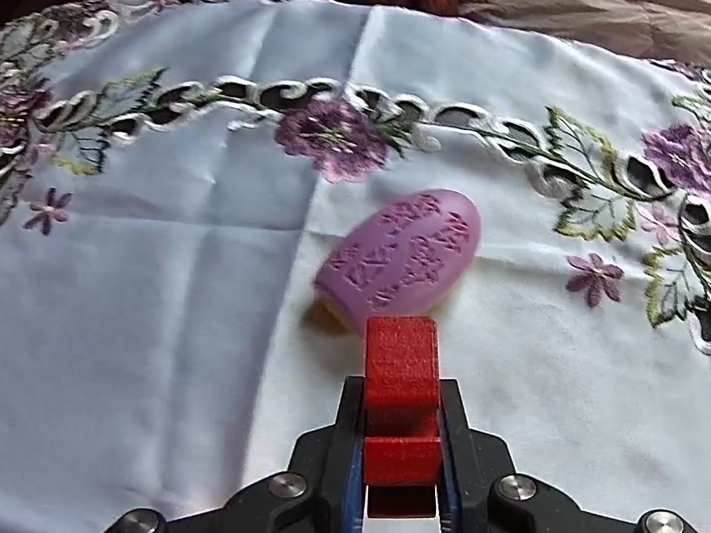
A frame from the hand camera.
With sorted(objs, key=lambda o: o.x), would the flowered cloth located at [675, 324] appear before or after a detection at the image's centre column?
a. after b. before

a. after

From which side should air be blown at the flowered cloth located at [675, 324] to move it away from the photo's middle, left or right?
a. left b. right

a. left

